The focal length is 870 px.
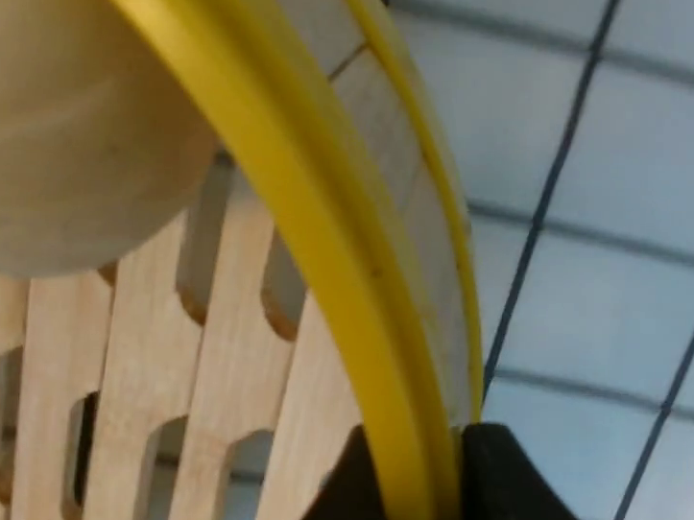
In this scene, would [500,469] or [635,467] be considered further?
[635,467]

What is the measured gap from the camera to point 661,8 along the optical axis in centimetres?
18.6

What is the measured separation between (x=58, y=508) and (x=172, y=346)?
1.40 inches

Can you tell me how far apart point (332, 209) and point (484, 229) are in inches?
5.47

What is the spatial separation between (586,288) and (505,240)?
24 mm

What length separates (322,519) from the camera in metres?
0.090

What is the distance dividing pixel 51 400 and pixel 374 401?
2.88 inches

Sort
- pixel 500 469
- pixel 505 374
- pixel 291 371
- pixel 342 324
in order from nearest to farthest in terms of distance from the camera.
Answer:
pixel 342 324 → pixel 500 469 → pixel 291 371 → pixel 505 374

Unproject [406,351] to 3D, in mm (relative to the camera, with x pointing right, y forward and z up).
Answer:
(5, 78, -8)

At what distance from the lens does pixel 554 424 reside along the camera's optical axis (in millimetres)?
226

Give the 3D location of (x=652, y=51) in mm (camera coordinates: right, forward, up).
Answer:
(67, 190, 46)

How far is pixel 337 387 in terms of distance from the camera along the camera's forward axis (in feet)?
0.421

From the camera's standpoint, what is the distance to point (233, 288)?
0.124 meters

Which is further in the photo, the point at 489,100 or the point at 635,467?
the point at 635,467

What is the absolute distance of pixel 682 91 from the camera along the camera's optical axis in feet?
0.634

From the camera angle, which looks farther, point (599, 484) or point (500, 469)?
point (599, 484)

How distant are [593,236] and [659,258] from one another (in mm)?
18

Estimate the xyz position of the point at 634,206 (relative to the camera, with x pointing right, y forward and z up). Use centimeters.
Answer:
(6.8, 20.4, 1.3)

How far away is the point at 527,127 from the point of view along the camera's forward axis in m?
0.196

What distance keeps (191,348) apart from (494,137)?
9.8cm

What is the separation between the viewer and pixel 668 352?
218 millimetres

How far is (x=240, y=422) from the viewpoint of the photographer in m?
0.132

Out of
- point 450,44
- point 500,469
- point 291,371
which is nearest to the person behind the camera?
point 500,469
